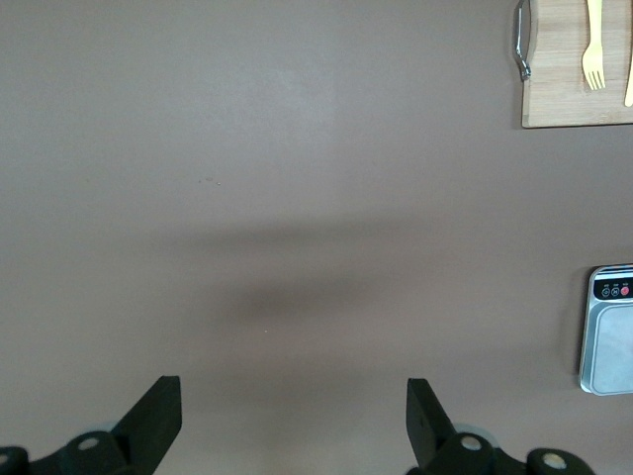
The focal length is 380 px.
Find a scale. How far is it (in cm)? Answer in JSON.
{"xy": [607, 343], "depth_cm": 55.4}
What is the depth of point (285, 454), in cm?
59.5
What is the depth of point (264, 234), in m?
0.51
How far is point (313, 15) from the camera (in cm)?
45.9
